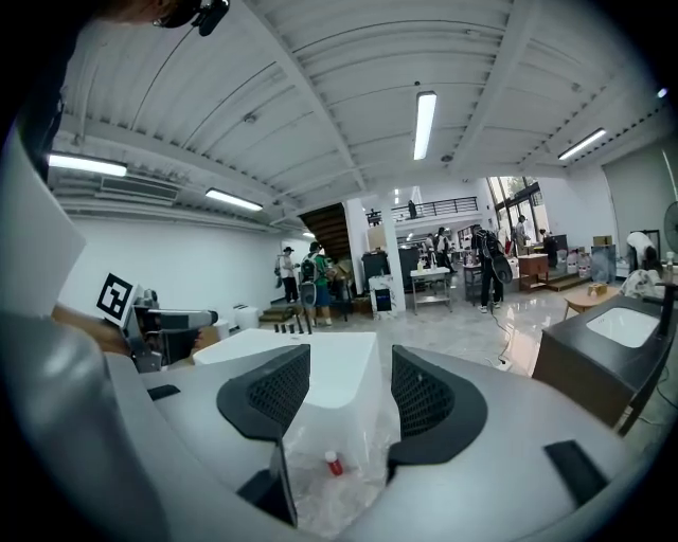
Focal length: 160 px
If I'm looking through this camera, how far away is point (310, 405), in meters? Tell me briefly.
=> 0.57 m from the camera.
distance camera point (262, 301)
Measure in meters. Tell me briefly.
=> Somewhere near 4.31 m.
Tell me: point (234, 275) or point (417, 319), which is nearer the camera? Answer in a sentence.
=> That's point (417, 319).
